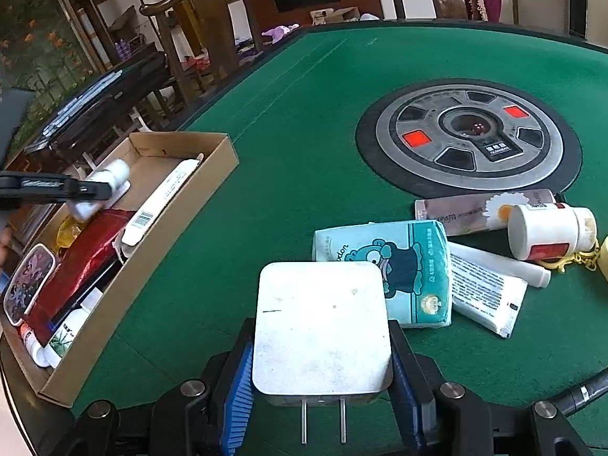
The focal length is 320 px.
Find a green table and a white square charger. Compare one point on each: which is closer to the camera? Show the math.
Green table: at (303, 111), depth ~ 37.9 cm
White square charger: at (321, 327), depth ~ 10.4 cm
Depths: 10.4 < 37.9
Answer: white square charger
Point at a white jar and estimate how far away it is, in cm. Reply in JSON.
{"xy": [550, 230], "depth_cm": 15.3}
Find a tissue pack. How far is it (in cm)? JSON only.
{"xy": [392, 264], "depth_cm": 16.9}
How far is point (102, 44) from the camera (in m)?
2.253
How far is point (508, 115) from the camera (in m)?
0.279
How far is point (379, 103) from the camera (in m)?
0.348
